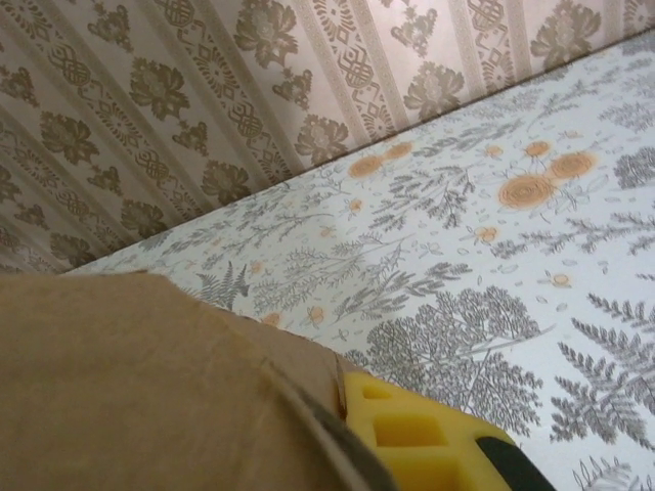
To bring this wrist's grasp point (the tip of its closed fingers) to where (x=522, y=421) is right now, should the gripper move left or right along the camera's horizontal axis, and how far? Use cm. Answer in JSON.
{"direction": "right", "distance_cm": 9.8}

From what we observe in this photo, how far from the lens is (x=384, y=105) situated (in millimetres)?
464

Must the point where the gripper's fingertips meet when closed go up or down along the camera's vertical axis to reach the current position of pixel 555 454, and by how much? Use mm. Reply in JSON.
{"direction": "down", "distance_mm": 65}

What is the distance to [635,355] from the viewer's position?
0.20m

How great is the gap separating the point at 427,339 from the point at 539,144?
0.692 feet

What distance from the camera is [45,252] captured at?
0.61 metres

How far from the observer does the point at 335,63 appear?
433mm

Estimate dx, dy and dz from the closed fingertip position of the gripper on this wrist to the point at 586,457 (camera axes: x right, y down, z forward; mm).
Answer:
(117, 63, 89)

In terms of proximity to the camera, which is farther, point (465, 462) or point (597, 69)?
point (597, 69)

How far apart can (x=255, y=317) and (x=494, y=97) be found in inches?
13.54

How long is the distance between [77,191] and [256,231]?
28.0 cm

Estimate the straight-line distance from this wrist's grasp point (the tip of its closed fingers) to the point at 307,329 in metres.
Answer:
0.22

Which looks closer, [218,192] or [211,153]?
[211,153]

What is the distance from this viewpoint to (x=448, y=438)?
0.211 feet

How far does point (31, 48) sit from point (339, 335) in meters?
0.44

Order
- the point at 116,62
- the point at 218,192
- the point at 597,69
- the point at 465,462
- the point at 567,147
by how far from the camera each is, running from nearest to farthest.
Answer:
the point at 465,462 → the point at 567,147 → the point at 597,69 → the point at 116,62 → the point at 218,192

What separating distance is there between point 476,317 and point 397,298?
0.196 feet

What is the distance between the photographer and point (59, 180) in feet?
1.73

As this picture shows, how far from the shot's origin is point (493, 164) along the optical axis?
358 mm

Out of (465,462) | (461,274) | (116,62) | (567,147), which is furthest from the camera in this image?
(116,62)

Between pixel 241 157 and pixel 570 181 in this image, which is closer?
pixel 570 181

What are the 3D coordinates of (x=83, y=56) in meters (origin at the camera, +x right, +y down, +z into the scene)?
(-0.267, -0.203, 0.426)

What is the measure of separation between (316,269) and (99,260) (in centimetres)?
40.2

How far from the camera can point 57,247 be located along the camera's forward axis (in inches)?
23.68

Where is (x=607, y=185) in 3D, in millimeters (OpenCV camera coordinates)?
(201, -43, 286)

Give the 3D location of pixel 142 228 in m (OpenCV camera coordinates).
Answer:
(-0.273, -0.024, 0.579)

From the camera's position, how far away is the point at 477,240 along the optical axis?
0.30m
